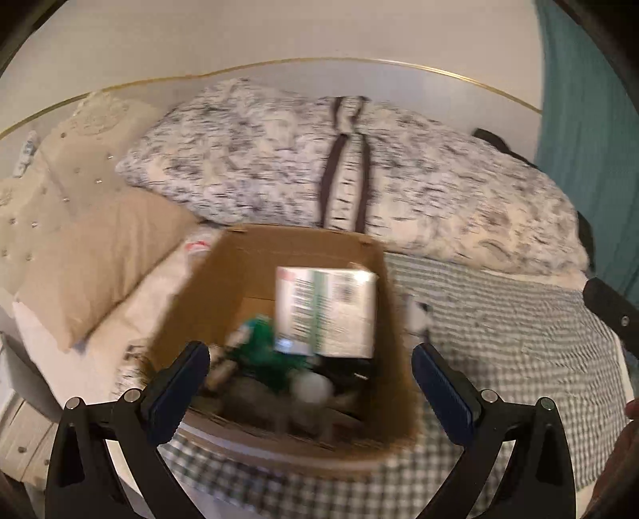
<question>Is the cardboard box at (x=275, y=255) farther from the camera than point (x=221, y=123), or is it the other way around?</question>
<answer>Point (x=221, y=123)</answer>
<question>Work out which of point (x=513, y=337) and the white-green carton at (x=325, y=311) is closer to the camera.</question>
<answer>The white-green carton at (x=325, y=311)</answer>
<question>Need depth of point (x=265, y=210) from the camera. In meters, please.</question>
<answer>0.558 m</answer>
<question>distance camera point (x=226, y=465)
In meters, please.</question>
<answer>0.206 m</answer>
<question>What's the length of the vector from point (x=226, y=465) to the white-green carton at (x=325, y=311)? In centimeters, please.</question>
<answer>21.8 cm</answer>
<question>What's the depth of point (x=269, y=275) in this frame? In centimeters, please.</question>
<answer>39.2 cm</answer>
